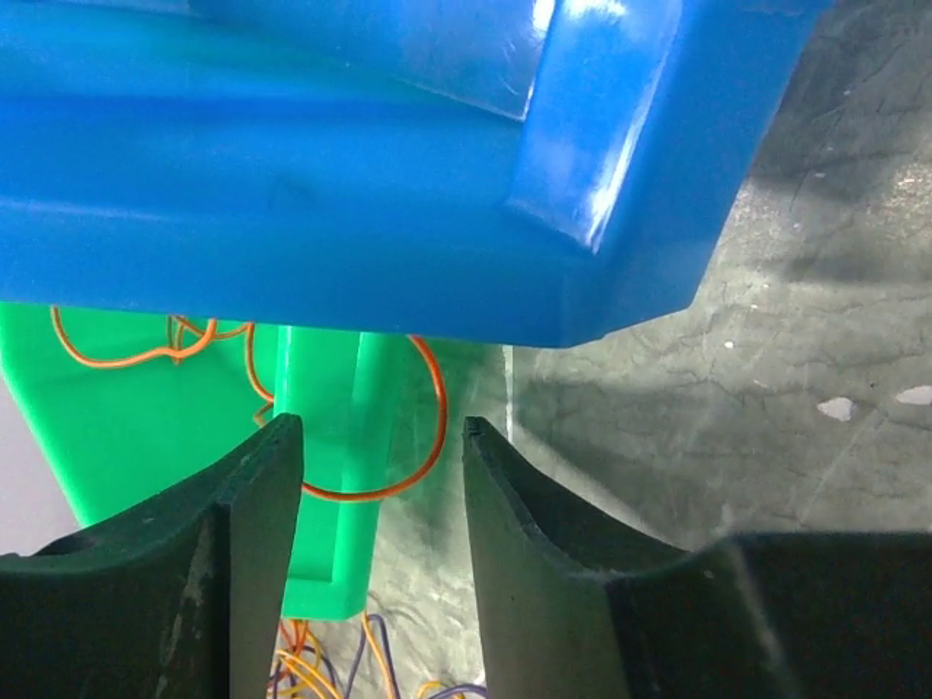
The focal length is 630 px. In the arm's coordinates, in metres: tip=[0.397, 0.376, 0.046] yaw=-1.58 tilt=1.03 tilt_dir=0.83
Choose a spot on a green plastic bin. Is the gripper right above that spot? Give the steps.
Green plastic bin: at (133, 425)
Where the gripper would land: (380, 425)
Offset right in the picture: about -0.115 m
Offset up in the picture: about -0.029 m
Picture right, in the arm's axes = (cos(yaw), sin(yaw)) = (cos(-1.58), sin(-1.58)) = (-0.009, -1.000)
Picture up, in the arm's axes = (-sin(yaw), cos(yaw)) = (1.000, -0.009)
Move = offset right * picture right + offset up * picture up = -0.115 * (-0.009, -1.000) + (-0.029) * (1.000, -0.009) = (-0.028, 0.115) m
Goal = tip + move = (0.397, 0.376) + (-0.028, 0.115) = (0.369, 0.491) m
Distance to move = sqrt((-0.028)^2 + 0.115^2) = 0.118 m
Lined up (within 0.02 m)? 0.118 >= 0.02, so no
